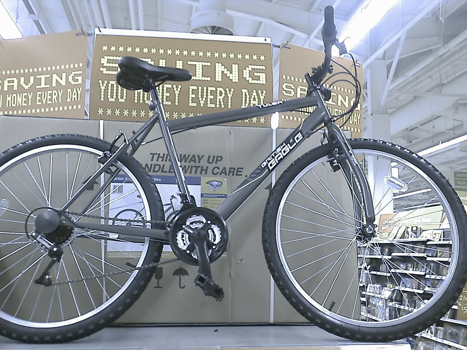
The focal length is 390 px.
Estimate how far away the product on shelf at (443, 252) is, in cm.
343.0
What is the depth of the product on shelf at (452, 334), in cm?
355.7
